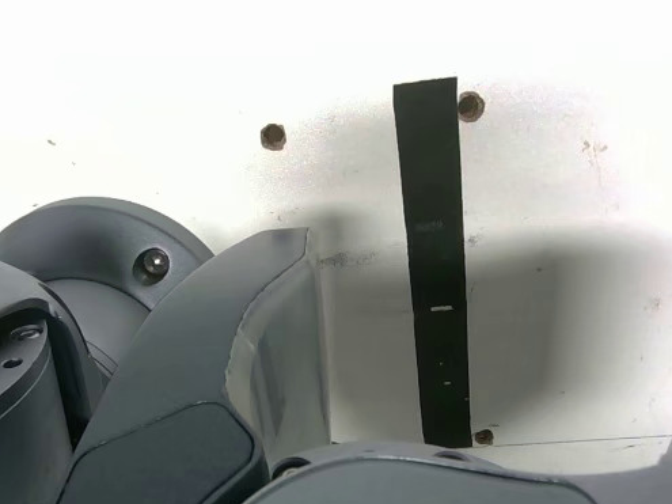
**Question:** What's the distance from my viewpoint to the black strip @ (x=433, y=261)?
**Answer:** 19.3 centimeters

**Question:** Find the depth of the spot at (x=565, y=118).
**Answer:** 17.4 centimeters

**Question:** Checking: how far is the spot at (x=426, y=344) from my camera right now?
**Answer:** 20.6 centimeters

**Question:** How much farther off is the spot at (x=437, y=177) than the spot at (x=207, y=389)?
**Answer:** 10.7 centimeters

**Question:** The spot at (x=626, y=7): more than 10 centimeters from the lens or not?
**Answer:** yes

**Question:** In this picture, how far from the camera is the spot at (x=264, y=220)?
**Answer:** 18.9 centimeters

**Question:** Measure how far the spot at (x=565, y=118) and the black strip @ (x=433, y=261) are from each other.
**Answer:** 6.2 centimeters

**Question:** How much distance separates the camera from the spot at (x=357, y=368)?
**Answer:** 21.1 centimeters

